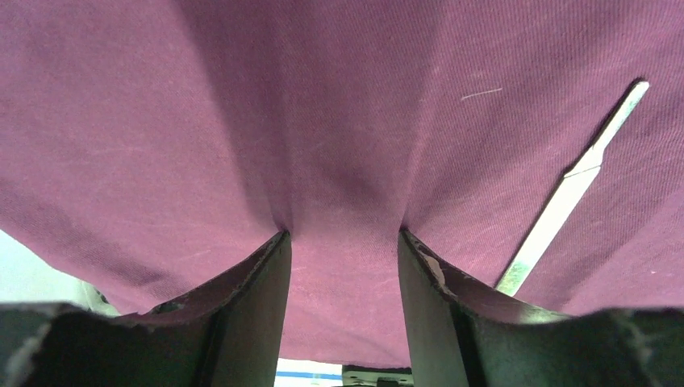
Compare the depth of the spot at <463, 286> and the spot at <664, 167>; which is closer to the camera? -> spot at <463, 286>
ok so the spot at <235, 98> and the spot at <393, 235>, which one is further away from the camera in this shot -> spot at <393, 235>
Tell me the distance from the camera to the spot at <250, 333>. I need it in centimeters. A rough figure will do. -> 8
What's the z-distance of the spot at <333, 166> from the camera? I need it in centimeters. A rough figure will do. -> 12
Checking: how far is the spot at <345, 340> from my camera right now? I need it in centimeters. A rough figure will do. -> 24
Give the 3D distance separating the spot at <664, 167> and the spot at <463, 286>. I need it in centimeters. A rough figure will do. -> 8
